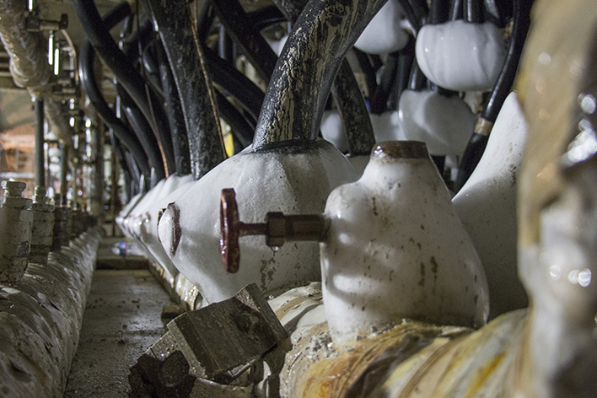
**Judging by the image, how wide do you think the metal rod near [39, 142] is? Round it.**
The metal rod near [39, 142] is approximately 2 cm in width.

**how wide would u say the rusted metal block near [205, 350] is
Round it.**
The rusted metal block near [205, 350] is roughly 8 cm across.

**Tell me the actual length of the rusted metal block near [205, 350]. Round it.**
The span of the rusted metal block near [205, 350] along its longest direction is 16 cm.

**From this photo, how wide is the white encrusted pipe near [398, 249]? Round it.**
The real width of the white encrusted pipe near [398, 249] is roughly 13 cm.

